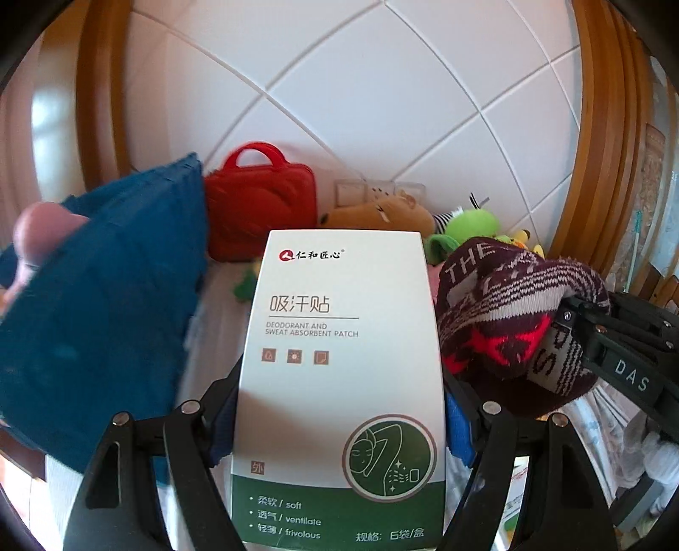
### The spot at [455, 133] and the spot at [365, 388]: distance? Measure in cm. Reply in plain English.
Just about 77.0 cm.

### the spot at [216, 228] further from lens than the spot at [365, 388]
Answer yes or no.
yes

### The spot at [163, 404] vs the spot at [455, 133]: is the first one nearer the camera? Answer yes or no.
yes

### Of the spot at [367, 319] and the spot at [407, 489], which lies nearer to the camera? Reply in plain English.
It's the spot at [407, 489].

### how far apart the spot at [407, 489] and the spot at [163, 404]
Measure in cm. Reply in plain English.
Roughly 29.4 cm in a straight line.

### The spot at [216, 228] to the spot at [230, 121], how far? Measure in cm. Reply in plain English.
approx 29.9 cm

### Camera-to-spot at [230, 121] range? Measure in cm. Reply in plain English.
Maybe 54.7 cm.

